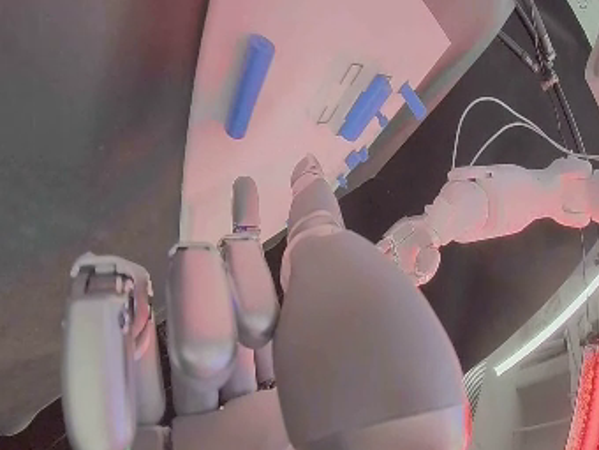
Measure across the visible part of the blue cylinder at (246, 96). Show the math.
Physical size ≈ 4.9 cm
Edges: (235, 138), (263, 38)
Size in pixels = √((263 − 235)² + (138 − 38)²) = 104 px
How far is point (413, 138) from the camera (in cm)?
73.8
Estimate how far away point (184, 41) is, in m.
0.084
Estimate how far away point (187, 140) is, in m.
0.129
